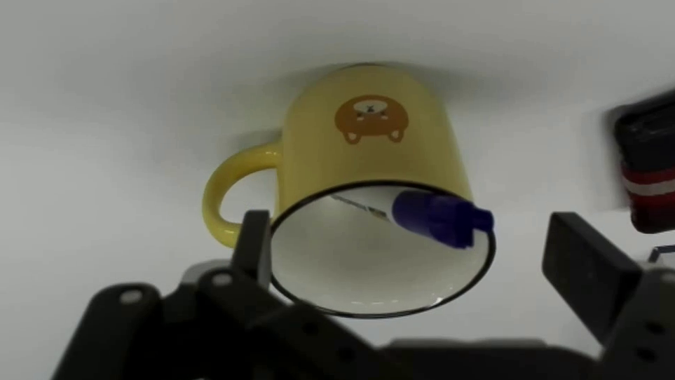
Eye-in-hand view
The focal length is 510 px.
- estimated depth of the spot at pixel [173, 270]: 37.4 cm
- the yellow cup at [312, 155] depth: 20.7 cm
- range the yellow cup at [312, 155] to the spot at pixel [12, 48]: 15.5 cm
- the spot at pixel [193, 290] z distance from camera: 11.3 cm
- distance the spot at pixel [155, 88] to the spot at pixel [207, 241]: 12.8 cm
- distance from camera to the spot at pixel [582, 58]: 24.6 cm
